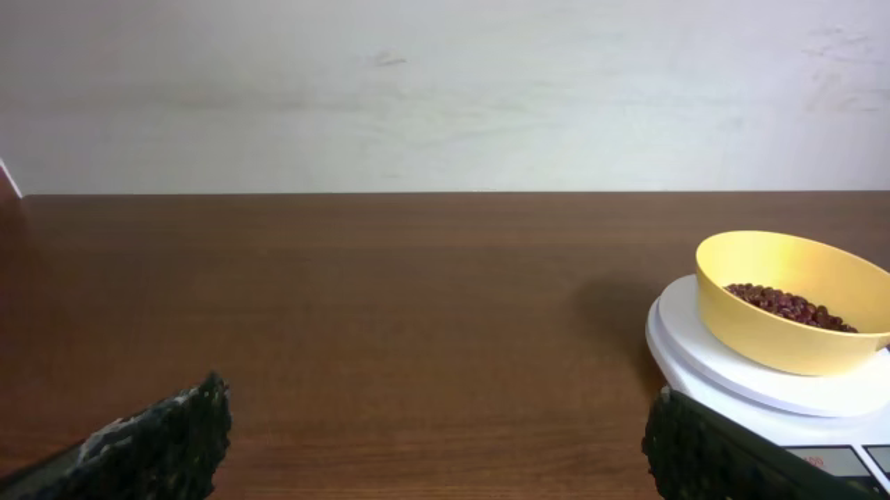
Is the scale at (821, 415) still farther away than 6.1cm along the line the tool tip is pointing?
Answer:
Yes
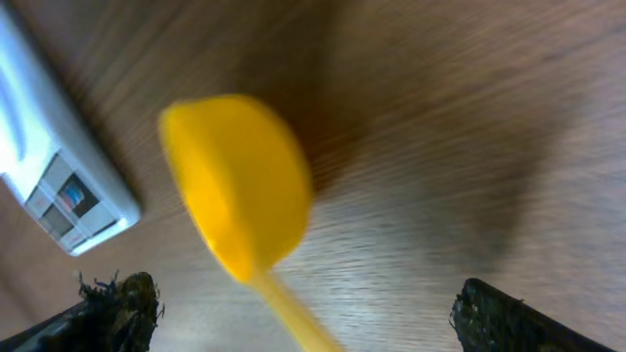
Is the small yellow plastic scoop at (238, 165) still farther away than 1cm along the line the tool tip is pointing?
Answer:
Yes
